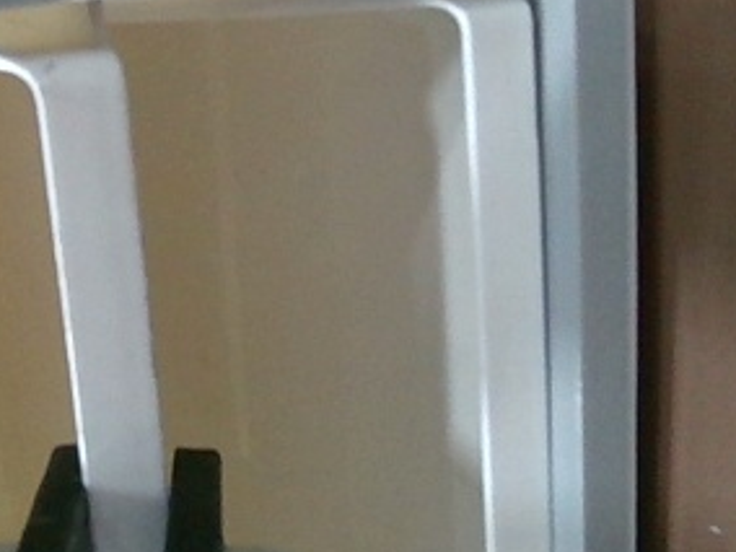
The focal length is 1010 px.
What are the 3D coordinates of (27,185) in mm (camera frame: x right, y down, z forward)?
(-79, -21, 223)

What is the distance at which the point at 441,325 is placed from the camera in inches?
7.36

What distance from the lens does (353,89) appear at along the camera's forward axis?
0.183 meters

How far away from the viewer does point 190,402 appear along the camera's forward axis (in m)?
0.223

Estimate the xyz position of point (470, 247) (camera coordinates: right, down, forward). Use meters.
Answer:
(0.016, -0.005, 0.172)

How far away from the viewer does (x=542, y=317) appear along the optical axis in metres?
0.175

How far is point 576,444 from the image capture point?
0.593 ft

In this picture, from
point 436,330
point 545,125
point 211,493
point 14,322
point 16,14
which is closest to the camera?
point 16,14

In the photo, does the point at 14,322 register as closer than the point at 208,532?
No

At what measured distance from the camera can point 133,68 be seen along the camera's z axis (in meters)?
0.186

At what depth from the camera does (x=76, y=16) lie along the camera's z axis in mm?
122

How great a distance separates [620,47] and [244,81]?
0.232 ft

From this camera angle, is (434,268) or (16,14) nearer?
(16,14)

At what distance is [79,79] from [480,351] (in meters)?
0.085

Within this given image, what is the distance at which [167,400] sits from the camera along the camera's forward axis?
0.731 ft

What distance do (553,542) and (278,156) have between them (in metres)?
0.086

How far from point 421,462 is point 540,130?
0.073 metres

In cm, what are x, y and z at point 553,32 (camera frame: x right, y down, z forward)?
(2.9, -3.8, 16.0)

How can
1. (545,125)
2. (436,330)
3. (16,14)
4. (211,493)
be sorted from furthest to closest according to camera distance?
(436,330), (545,125), (211,493), (16,14)

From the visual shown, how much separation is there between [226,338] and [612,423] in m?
0.082

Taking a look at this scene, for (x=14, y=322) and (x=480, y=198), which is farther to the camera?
(x=14, y=322)

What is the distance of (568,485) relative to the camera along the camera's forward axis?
18.4cm

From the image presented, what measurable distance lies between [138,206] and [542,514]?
3.73 inches
